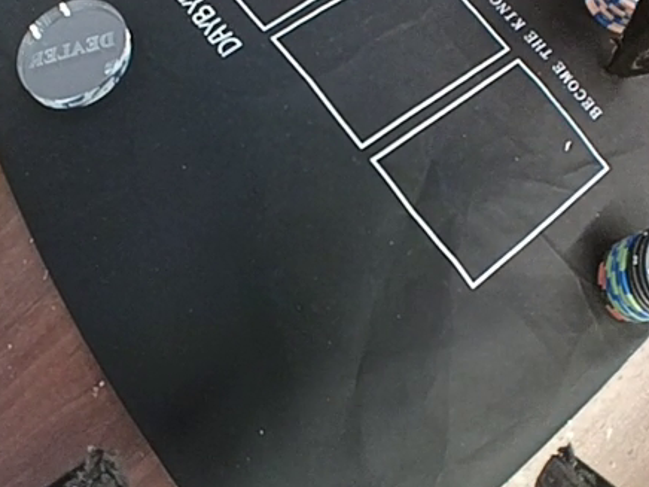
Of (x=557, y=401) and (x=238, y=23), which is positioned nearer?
(x=557, y=401)

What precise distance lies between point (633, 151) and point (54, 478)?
32.0 centimetres

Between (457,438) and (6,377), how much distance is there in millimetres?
203

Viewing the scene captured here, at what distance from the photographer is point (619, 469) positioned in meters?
0.192

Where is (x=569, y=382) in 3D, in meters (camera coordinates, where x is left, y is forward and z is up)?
(-0.107, 0.196, -0.061)

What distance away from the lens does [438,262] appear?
0.205 meters

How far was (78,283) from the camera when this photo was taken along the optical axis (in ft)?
0.659

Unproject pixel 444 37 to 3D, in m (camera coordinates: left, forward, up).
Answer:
(-0.059, 0.227, 0.100)

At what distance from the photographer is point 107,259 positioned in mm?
203

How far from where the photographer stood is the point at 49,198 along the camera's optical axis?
8.20 inches

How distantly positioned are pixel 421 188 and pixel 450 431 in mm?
103

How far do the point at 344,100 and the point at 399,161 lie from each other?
3.8 cm

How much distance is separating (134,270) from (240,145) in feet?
0.233

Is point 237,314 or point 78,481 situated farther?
point 237,314

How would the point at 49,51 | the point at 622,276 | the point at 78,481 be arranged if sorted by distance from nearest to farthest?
1. the point at 78,481
2. the point at 622,276
3. the point at 49,51

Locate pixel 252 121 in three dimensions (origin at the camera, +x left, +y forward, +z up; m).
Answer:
(0.032, 0.217, 0.054)

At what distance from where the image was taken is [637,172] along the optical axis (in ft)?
0.707

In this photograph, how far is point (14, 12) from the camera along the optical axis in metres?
0.225

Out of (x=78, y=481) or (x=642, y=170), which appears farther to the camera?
(x=642, y=170)

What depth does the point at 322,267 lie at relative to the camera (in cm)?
20.4

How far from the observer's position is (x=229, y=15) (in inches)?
8.96

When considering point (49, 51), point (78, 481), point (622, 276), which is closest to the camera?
point (78, 481)

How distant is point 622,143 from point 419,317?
0.455ft
